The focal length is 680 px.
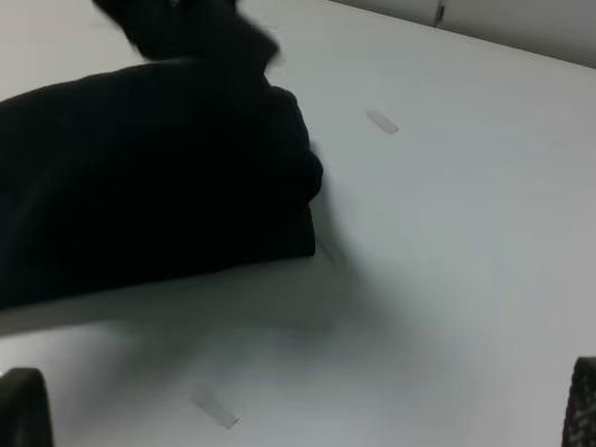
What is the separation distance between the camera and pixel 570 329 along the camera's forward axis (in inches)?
17.56

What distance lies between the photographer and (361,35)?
2.159ft

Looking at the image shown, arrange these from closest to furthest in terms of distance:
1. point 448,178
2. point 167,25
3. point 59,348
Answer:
point 167,25 < point 59,348 < point 448,178

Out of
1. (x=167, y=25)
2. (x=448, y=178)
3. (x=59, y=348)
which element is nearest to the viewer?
(x=167, y=25)

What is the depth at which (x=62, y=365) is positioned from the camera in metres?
0.405

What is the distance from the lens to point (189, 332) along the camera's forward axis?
0.426 metres

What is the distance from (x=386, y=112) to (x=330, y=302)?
0.680ft

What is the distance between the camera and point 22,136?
17.93 inches

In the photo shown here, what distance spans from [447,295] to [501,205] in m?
0.101

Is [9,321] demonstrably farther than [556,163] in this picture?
No

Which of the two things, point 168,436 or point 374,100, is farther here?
point 374,100

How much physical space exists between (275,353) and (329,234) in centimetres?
10.6

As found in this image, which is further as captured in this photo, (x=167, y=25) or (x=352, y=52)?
(x=352, y=52)

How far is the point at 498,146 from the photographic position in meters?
0.562

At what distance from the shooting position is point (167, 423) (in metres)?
0.385

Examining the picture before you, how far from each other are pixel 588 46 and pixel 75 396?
21.13 inches

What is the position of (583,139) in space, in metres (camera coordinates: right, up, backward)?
(0.236, 0.069, -0.573)

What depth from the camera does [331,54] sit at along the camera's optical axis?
0.634 m

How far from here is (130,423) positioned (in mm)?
383

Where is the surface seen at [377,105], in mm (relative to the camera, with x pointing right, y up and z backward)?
(68, 102, -589)

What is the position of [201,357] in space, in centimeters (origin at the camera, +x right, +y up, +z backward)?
(-5.9, -8.2, -41.4)

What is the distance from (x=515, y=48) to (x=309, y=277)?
0.353m

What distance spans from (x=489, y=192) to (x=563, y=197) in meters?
0.056
